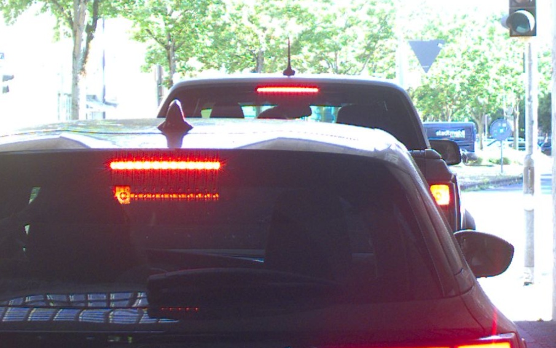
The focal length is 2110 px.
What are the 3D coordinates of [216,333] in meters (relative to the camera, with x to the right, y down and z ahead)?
(-0.13, 0.33, 4.40)

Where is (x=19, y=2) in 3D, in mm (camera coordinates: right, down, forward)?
(-7435, -4908, 61086)

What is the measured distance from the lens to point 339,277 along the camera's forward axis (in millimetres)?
4541

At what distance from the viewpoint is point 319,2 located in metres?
78.7

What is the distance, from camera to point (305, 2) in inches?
3015

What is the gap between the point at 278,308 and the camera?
14.5 ft

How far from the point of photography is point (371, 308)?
453 cm

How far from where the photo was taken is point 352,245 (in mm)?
4705

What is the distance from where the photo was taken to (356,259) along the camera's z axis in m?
4.60

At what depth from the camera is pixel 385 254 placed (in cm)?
469

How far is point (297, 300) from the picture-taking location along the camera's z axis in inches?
173
